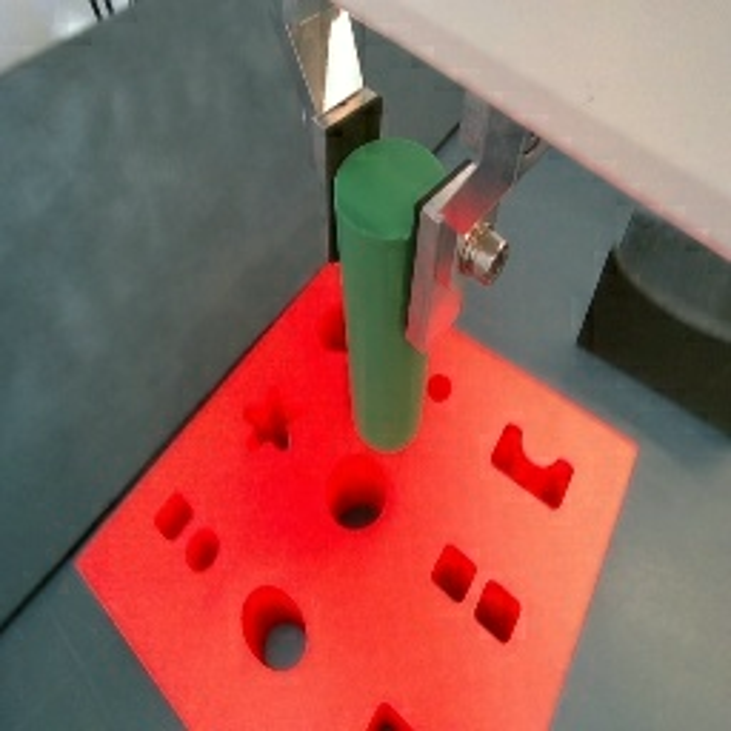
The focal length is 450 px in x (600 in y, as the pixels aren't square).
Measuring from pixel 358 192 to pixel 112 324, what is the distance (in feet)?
0.83

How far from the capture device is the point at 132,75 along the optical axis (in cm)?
32.7

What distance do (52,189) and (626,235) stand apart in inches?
17.58

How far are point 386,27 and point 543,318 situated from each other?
33.3cm

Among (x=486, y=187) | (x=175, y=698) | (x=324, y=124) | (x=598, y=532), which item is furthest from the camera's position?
(x=598, y=532)

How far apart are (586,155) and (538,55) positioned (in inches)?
0.51

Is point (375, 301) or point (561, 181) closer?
point (375, 301)

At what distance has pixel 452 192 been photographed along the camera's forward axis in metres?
0.11

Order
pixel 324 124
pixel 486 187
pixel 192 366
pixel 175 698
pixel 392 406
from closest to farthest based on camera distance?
pixel 486 187 → pixel 324 124 → pixel 392 406 → pixel 175 698 → pixel 192 366

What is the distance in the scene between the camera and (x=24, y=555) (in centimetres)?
28.2

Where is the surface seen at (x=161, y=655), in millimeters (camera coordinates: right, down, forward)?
(-97, 107, 220)

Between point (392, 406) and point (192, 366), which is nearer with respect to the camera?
point (392, 406)

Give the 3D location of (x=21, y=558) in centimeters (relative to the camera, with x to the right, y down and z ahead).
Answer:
(-21.3, 9.0, 28.1)

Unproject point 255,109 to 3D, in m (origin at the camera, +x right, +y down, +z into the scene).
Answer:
(-0.086, -0.166, 0.379)

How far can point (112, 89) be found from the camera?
0.32 meters

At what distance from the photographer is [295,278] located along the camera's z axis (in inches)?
15.51

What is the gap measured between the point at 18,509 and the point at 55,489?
21mm

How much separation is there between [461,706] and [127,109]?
1.174 ft

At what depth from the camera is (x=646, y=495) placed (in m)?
0.30

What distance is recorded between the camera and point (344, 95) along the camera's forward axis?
13.2 centimetres

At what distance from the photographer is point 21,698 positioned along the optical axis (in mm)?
259

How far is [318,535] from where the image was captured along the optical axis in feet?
0.80

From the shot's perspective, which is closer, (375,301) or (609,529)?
(375,301)
